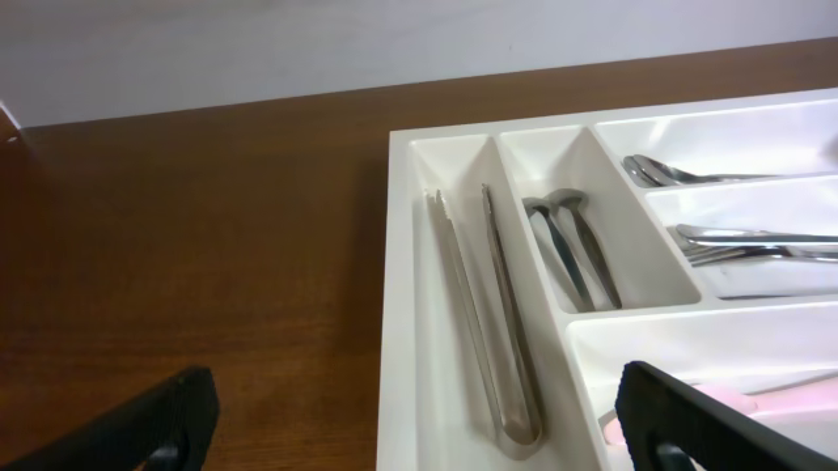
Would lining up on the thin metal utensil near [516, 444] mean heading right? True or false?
true
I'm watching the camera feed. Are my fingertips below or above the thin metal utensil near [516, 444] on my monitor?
above
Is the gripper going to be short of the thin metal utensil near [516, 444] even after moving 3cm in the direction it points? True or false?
true
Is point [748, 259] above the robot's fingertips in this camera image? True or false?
true
